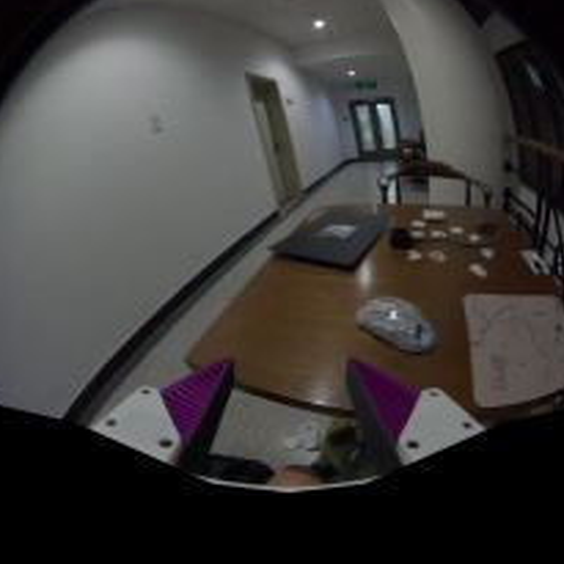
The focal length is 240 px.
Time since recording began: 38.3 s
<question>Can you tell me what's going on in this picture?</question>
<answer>A gripper with two purple-ridged fingers is held in front of a wooden table scattered with various items, with a white-walled corridor stretching away behind it.</answer>
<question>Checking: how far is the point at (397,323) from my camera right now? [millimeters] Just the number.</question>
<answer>292</answer>
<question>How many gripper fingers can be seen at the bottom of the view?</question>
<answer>Two</answer>
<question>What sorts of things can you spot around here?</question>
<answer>Wooden table, chair, dark flat panel, clear plastic-looking package, pale patterned mat, small scattered pieces, doors, ceiling lights, green sign</answer>
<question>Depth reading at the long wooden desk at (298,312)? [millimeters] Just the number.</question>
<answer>402</answer>
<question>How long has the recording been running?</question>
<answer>38.3 s</answer>
